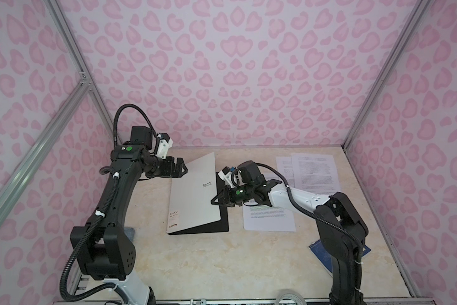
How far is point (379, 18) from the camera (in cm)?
81.9
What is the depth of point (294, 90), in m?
1.022
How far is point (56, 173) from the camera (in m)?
0.797
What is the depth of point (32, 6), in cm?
69.5
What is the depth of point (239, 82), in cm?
99.3
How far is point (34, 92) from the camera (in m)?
0.706
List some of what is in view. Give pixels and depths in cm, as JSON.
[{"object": "right printed paper sheet", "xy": [310, 171], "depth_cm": 113.1}]
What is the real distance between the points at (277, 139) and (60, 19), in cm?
100.7
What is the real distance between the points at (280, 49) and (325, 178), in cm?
60.7
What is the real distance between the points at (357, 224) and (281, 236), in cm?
41.1
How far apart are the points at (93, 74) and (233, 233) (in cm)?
84.7
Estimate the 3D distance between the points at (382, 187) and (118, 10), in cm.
123.0
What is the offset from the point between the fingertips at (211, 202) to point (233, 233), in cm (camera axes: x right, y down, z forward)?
8.5, 13.3, 4.8
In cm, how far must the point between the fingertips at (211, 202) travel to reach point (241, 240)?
19.7
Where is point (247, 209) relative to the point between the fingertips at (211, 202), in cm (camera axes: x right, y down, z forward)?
14.9, 5.1, 11.9
